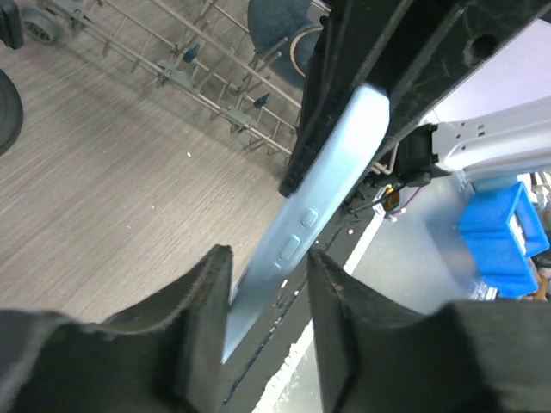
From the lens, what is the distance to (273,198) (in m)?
0.49

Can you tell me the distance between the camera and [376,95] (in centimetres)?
11.1

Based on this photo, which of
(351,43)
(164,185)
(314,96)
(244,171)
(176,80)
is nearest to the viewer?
(351,43)

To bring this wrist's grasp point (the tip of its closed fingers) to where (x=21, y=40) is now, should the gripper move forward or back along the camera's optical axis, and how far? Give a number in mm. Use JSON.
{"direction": "forward", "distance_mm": 47}

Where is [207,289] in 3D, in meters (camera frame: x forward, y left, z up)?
(0.091, 0.018, -0.022)

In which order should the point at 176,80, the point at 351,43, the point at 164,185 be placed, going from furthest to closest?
the point at 164,185
the point at 176,80
the point at 351,43

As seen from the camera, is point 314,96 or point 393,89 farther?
point 314,96

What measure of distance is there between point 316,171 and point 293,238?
2.4 centimetres

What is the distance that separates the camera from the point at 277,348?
18.39 inches

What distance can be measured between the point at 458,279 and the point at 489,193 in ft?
0.75

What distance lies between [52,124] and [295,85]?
28.8cm

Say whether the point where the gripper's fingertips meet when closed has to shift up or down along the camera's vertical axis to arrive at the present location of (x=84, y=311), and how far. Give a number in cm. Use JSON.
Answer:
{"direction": "down", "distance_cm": 8.6}

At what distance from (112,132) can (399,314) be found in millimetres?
378

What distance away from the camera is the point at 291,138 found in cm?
50.5

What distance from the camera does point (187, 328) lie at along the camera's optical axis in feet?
0.22

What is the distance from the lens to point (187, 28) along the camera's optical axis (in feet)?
1.42

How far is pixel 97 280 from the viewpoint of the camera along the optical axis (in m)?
0.35

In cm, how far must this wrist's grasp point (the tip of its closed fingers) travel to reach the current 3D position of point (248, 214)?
31.7

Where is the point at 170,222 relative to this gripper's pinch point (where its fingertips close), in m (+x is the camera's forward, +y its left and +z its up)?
(0.250, 0.121, 0.002)

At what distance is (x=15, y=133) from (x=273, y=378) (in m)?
0.41

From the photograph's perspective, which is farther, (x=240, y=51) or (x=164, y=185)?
(x=240, y=51)

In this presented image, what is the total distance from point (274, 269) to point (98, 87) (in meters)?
0.35

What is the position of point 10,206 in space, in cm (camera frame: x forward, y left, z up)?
(31.1, 24.7, 0.1)

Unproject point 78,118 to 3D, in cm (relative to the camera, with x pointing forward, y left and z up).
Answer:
(35.1, 20.7, 9.5)

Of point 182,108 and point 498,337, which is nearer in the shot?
point 498,337

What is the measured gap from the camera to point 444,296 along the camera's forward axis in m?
0.74

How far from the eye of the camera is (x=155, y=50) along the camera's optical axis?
406 millimetres
